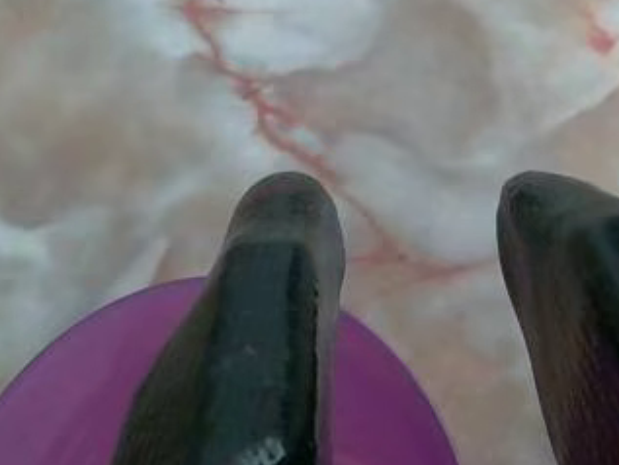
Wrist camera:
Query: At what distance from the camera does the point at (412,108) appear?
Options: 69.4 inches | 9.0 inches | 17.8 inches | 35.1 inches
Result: 9.0 inches
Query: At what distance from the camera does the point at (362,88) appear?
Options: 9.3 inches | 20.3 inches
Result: 9.3 inches
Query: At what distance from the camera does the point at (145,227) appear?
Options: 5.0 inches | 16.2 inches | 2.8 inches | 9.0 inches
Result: 9.0 inches
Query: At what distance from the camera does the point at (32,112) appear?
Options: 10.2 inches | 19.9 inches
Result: 10.2 inches
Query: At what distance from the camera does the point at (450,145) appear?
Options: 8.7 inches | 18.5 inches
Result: 8.7 inches
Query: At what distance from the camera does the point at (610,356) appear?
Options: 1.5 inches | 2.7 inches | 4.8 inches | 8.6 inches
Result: 2.7 inches
